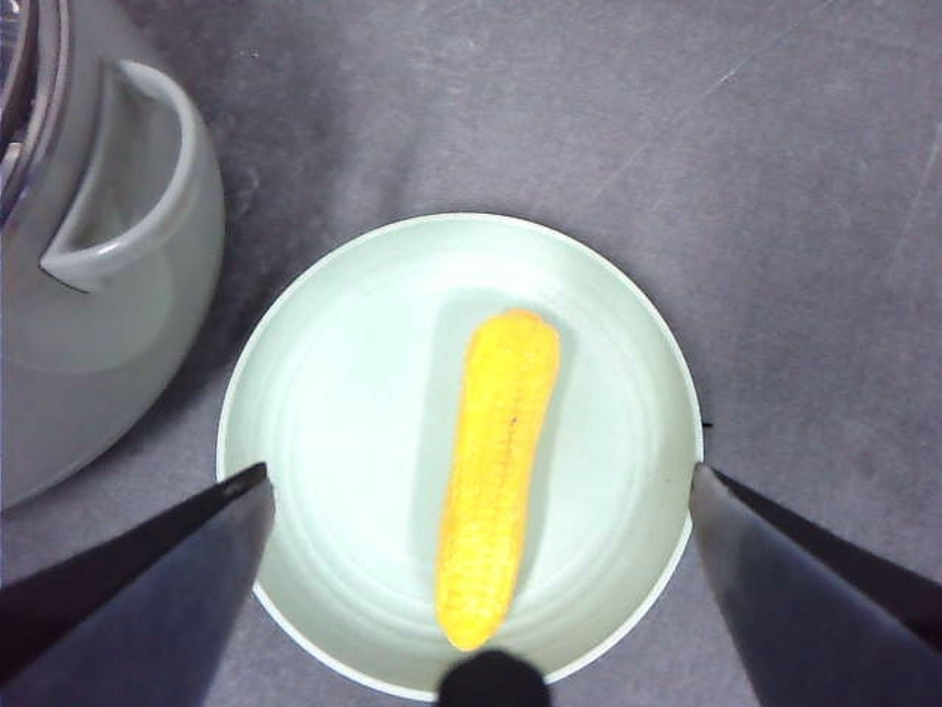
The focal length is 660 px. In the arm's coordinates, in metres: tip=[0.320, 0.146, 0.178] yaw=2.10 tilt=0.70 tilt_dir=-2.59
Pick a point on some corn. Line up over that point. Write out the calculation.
Corn: pixel (499, 472)
Spot straight below the gripper: (482, 525)
Gap right in the image ≈ 0.006 m
Gap up in the image ≈ 0.021 m
Image right, in the arm's axes = (cos(yaw), sin(yaw)) = (cos(2.10), sin(2.10)) = (-0.505, 0.863)
Image up, in the arm's axes = (-sin(yaw), cos(yaw)) = (-0.863, -0.505)
Move = gap right × image right + gap up × image up = 0.006 × (-0.505, 0.863) + 0.021 × (-0.863, -0.505) = (-0.021, -0.005) m
New position = tip + move = (0.320, 0.146) + (-0.021, -0.005) = (0.299, 0.141) m
Length of the move = √((-0.021)² + (-0.005)²) = 0.022 m
Lined up already (within 0.02 m)? 0.022 ≥ 0.02, so no
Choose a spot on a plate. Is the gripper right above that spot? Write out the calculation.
Plate: pixel (340, 370)
Spot straight below the gripper: (482, 525)
Gap right in the image ≈ -0.066 m
Gap up in the image ≈ 0.071 m
Image right, in the arm's axes = (cos(yaw), sin(yaw)) = (cos(2.10), sin(2.10)) = (-0.505, 0.863)
Image up, in the arm's axes = (-sin(yaw), cos(yaw)) = (-0.863, -0.505)
Move = gap right × image right + gap up × image up = -0.066 × (-0.505, 0.863) + 0.071 × (-0.863, -0.505) = (-0.028, -0.093) m
New position = tip + move = (0.320, 0.146) + (-0.028, -0.093) = (0.292, 0.053) m
Length of the move = √((-0.028)² + (-0.093)²) = 0.097 m
Lined up (within 0.02 m)? 0.097 ≥ 0.02, so no
